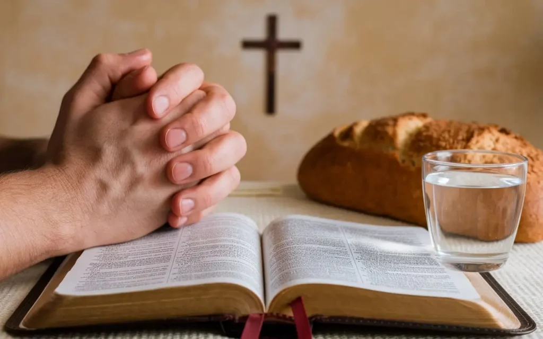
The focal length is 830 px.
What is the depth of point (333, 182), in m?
0.779
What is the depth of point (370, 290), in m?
0.471
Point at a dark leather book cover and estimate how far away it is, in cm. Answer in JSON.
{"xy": [270, 321], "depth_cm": 47.3}
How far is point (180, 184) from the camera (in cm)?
58.5
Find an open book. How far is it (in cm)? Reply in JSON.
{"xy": [267, 277], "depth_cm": 50.7}
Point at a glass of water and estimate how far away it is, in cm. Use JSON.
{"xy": [473, 206], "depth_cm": 54.3}
